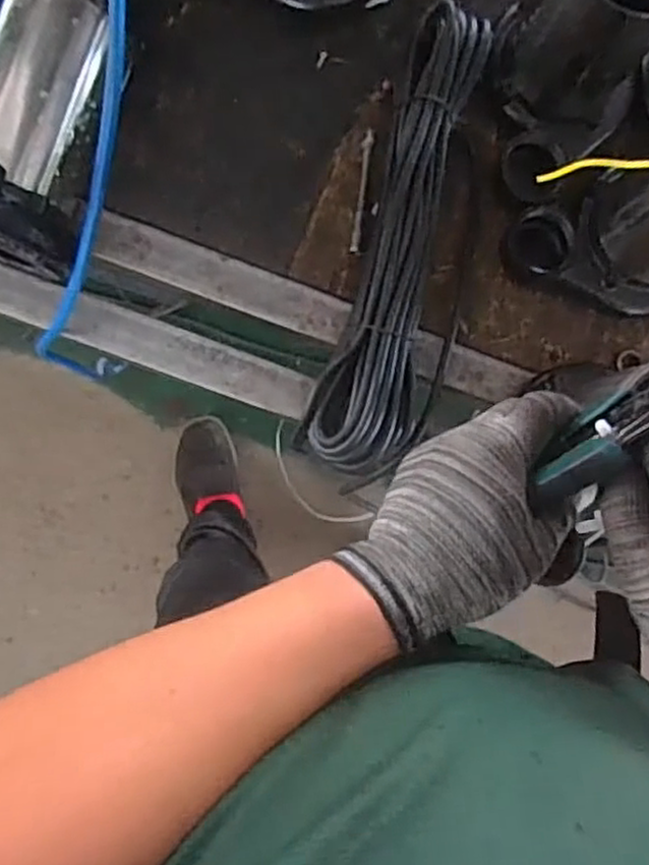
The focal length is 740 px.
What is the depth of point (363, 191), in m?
0.591
